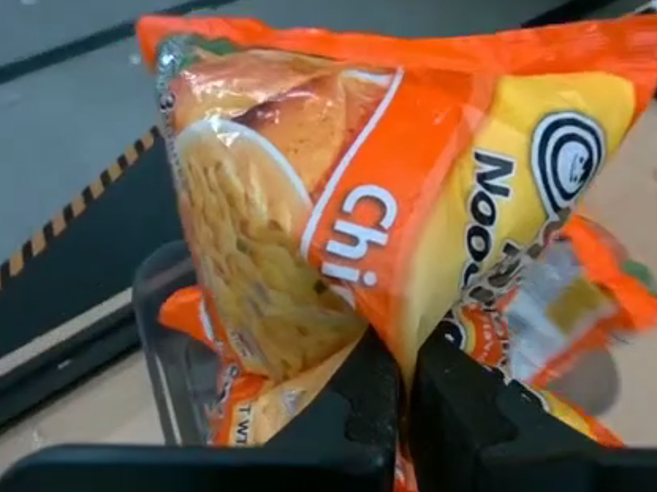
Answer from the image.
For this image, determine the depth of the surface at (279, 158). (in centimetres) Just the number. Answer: 10.2
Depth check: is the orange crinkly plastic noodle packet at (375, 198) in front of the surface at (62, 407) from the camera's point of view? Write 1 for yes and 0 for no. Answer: 1
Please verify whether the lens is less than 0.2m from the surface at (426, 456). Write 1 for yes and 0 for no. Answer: 1
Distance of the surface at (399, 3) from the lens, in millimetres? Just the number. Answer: 1778
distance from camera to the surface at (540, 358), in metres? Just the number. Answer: 0.200
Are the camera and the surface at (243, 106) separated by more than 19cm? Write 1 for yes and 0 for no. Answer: 0
